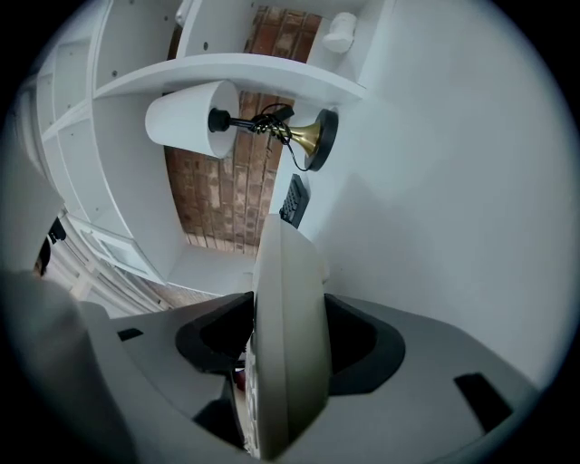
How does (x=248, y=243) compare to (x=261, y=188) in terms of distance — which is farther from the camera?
(x=248, y=243)

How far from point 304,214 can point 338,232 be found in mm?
151

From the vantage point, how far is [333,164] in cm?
21.3

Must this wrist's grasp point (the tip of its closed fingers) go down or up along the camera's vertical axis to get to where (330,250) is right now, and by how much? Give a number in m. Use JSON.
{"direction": "up", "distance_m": 0.024}

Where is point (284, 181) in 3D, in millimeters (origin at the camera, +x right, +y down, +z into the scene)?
(-20, -161, 436)

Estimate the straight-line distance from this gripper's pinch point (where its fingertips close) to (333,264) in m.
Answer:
0.10

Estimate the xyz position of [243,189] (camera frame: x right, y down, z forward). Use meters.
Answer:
(-0.199, -0.173, 0.554)

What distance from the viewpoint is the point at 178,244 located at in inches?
23.05

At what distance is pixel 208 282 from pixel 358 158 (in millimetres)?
712

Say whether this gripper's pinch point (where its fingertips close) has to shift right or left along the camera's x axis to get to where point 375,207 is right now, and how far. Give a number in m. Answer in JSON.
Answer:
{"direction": "right", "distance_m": 0.090}

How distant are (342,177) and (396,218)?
0.11m

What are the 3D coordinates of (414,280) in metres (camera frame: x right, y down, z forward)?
(0.088, 0.035, 0.075)

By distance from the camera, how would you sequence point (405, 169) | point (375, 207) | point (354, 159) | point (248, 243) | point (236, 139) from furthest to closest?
1. point (248, 243)
2. point (236, 139)
3. point (354, 159)
4. point (375, 207)
5. point (405, 169)

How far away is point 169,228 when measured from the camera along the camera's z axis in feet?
1.65

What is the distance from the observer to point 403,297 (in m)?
0.08

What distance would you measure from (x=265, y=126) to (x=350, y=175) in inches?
7.91

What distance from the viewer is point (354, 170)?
0.16 m

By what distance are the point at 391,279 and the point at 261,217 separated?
61.3cm

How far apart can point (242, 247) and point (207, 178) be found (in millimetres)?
449

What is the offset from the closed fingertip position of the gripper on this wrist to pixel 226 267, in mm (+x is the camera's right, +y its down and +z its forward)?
(-322, 137, 551)

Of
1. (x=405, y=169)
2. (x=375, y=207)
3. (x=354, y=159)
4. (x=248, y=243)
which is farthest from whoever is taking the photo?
(x=248, y=243)

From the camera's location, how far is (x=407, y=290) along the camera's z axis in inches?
3.12

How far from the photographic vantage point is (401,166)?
93mm

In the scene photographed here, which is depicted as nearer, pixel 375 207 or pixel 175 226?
pixel 375 207

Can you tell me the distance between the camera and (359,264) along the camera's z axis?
0.14 meters

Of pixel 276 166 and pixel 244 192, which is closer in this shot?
pixel 276 166

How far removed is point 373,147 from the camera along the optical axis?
125 mm
